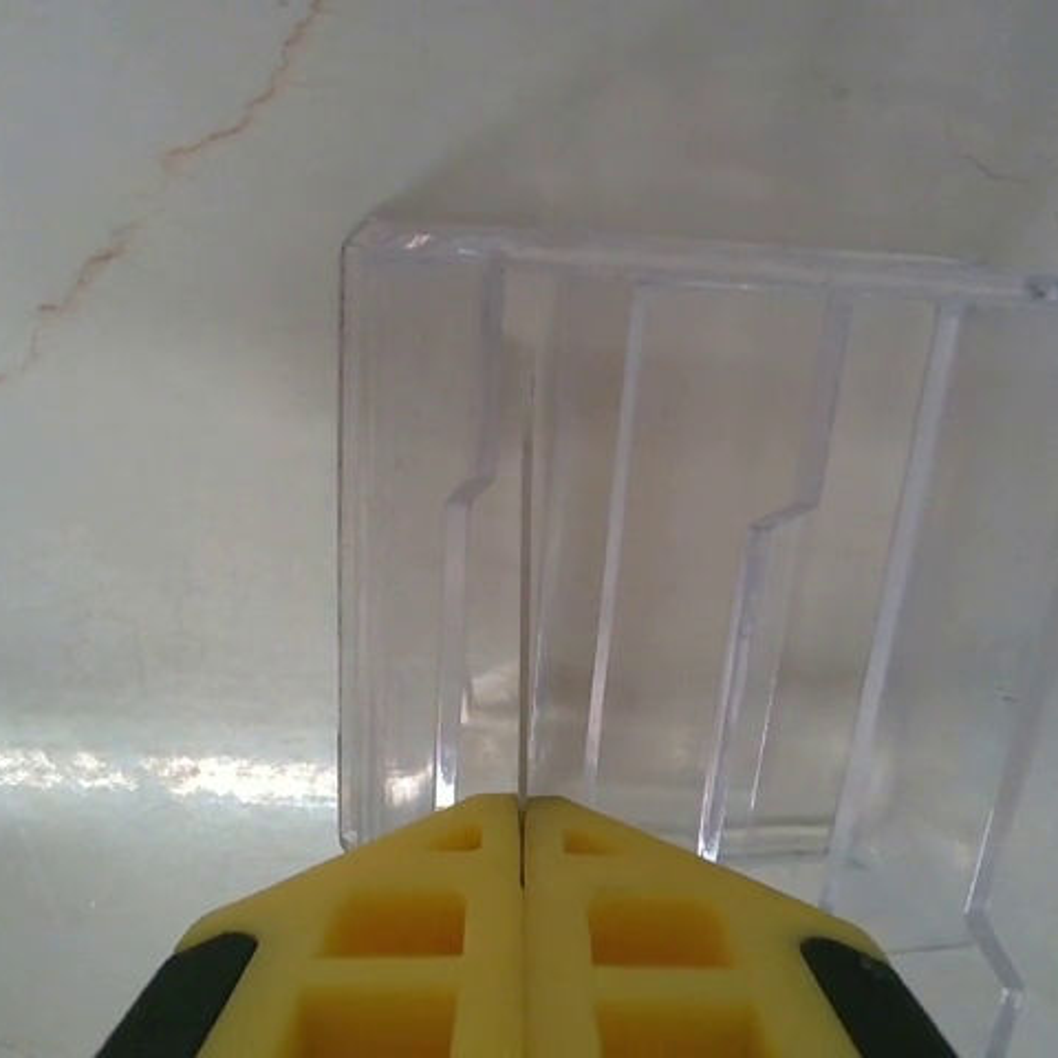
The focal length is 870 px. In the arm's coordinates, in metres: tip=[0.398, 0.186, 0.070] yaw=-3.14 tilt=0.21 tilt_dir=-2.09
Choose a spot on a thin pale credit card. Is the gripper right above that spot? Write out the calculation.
Thin pale credit card: pixel (523, 574)
Going straight down, the gripper lands at: (492, 646)
Offset right in the image ≈ 0.005 m
Offset up in the image ≈ 0.013 m
Image right, in the arm's axes = (cos(yaw), sin(yaw)) = (cos(-3.14), sin(-3.14)) = (-1.000, -0.002)
Image up, in the arm's axes = (-sin(yaw), cos(yaw)) = (0.002, -1.000)
Move = offset right × image right + offset up × image up = 0.005 × (-1.000, -0.002) + 0.013 × (0.002, -1.000) = (-0.005, -0.013) m
New position = tip + move = (0.398, 0.186) + (-0.005, -0.013) = (0.393, 0.173) m
Distance to move = √((-0.005)² + (-0.013)²) = 0.014 m
Lined up (within 0.02 m)? 0.014 < 0.02, so yes
